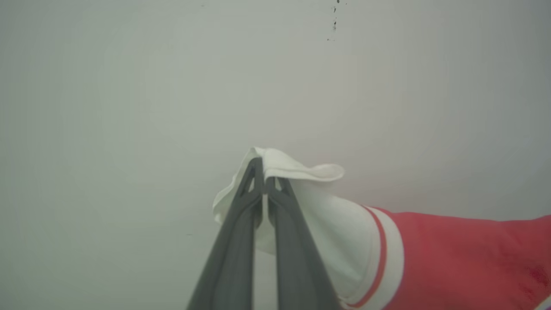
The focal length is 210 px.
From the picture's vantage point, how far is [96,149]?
1.016 feet

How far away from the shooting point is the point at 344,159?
0.339m

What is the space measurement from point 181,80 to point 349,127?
0.251m

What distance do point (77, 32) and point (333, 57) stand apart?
340 mm

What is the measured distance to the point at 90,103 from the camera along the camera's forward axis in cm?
28.7

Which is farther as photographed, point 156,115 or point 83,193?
point 83,193

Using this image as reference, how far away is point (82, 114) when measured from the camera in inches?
11.48

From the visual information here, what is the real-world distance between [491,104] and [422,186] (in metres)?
0.171

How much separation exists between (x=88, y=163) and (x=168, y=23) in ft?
0.802

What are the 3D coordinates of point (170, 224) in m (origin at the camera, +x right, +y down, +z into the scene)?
(-0.179, 0.134, 0.362)

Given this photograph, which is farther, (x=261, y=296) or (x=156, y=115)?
(x=261, y=296)

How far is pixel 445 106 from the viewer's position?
0.320 metres

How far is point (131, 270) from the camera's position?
0.396 metres

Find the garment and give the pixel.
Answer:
(452, 258)

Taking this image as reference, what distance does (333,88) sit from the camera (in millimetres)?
301

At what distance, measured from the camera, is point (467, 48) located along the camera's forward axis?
0.300 meters

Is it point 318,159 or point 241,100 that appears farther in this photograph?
point 318,159

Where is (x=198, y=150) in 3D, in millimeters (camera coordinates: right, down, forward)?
(-115, 4, 319)
